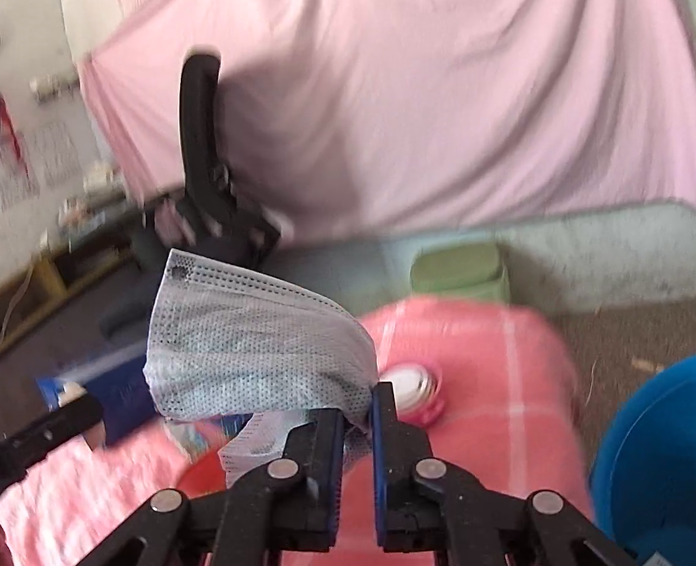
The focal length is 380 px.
(1) How distant is the spot at pixel <643, 233> from the spot at pixel <242, 64>? I need it in centimetres.
Solution: 123.2 cm
(2) How distant is the spot at pixel <152, 60> from the spot at pixel <458, 72>? I need it in centimetres.
Solution: 98.0 cm
(3) How distant is the spot at pixel <171, 365> from the spot at pixel <203, 552>? I need it in centimetres.
Solution: 5.7 cm
